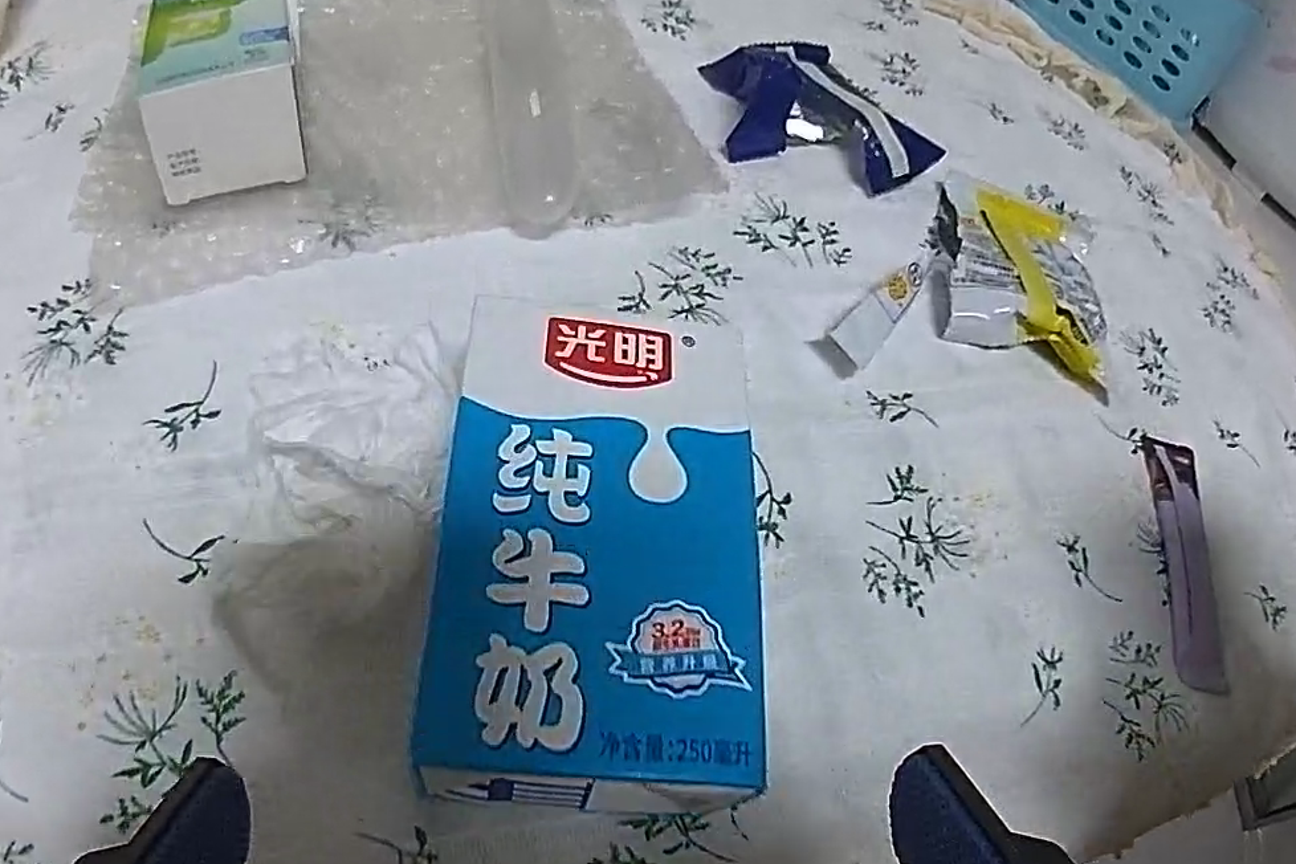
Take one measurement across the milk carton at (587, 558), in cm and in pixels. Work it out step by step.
Real size ≈ 6.5 cm
Endpoints: (436, 545), (762, 574)
Apparent size = sqrt((762 - 436)^2 + (574 - 545)^2) = 327 px
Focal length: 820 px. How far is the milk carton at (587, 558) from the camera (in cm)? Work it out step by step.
Distance from the camera = focal length * real size / apparent size = 820 * 6.5 / 327 = 16.3 cm
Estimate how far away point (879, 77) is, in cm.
34.6
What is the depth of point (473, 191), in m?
0.258
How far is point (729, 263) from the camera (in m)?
0.257
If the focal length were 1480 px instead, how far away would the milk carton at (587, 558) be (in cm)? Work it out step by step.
Distance from the camera = focal length * real size / apparent size = 1480 * 6.5 / 327 = 29.4 cm
